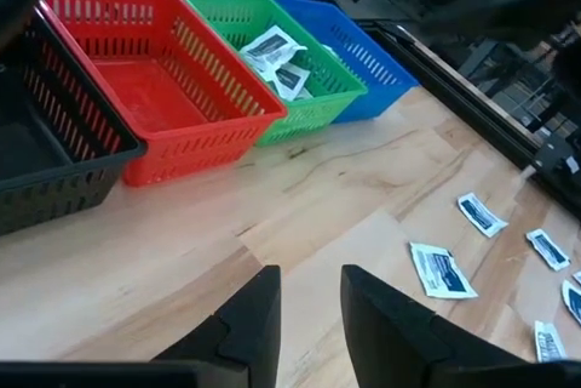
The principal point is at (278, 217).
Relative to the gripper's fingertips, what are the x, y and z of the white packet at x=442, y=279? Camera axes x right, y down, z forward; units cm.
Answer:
[12.3, 3.1, 20.5]
